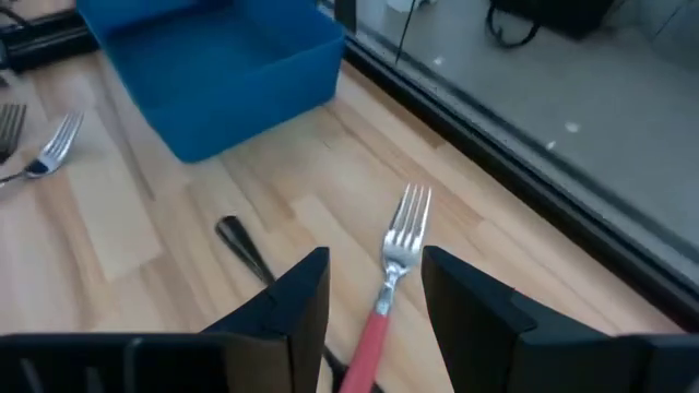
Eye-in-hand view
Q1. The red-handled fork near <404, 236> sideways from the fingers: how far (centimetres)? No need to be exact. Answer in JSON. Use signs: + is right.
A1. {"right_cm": 3}

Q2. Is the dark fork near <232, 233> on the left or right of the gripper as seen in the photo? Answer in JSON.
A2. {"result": "left"}

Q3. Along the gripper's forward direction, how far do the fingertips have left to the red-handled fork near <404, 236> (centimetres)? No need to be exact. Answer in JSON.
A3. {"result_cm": 15}

